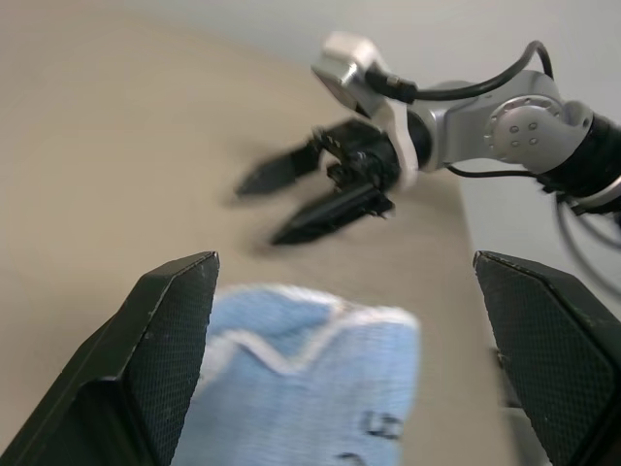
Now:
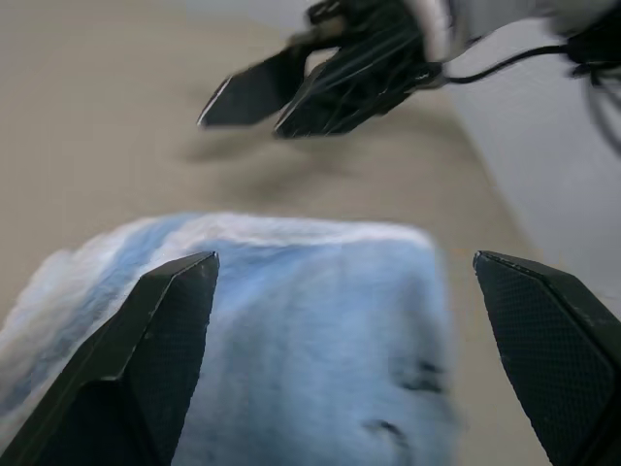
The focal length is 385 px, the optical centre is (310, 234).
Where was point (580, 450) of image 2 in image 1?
on the gripper
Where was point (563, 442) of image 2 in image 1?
on the gripper
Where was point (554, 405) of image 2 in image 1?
on the gripper
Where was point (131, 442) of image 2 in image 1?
on the gripper
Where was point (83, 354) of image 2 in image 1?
on the gripper
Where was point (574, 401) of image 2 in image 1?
on the gripper
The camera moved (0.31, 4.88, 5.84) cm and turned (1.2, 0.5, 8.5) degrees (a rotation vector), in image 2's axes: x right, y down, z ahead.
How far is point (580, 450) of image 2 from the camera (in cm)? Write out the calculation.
Match in image 1: it moves with the camera, so can't triangulate
Estimated depth ≈ 6.3 cm
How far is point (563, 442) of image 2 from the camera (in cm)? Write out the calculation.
Match in image 1: it moves with the camera, so can't triangulate
Estimated depth ≈ 6.7 cm
